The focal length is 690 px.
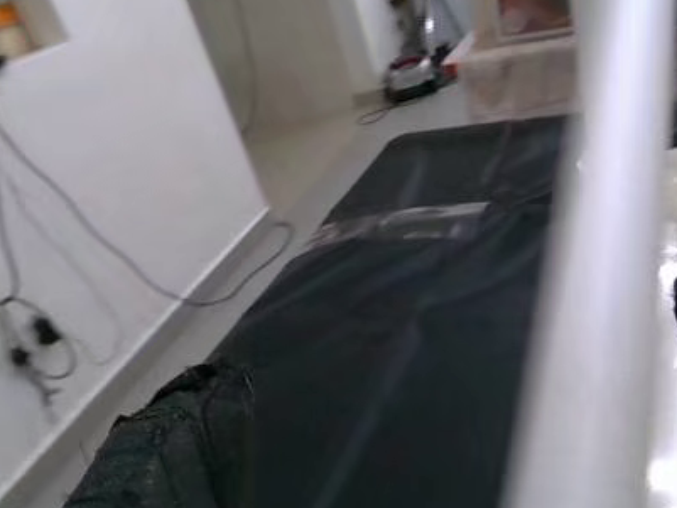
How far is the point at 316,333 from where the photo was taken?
1.509ft

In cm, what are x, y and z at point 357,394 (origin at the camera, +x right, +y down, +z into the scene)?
(1.1, 8.1, 39.1)

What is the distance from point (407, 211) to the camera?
588 millimetres

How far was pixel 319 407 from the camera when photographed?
39.0 cm

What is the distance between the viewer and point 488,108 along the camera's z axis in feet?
3.483

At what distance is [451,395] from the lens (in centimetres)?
36.7

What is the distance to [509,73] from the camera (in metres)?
1.026

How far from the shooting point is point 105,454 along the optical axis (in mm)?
80

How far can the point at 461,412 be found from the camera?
0.353m

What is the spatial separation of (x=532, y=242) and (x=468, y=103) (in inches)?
24.74

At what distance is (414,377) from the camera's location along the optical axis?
0.389 meters

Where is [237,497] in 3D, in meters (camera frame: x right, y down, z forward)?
(-0.013, 0.032, 0.091)

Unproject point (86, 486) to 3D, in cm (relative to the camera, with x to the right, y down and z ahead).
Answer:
(-2.7, 2.5, 7.5)
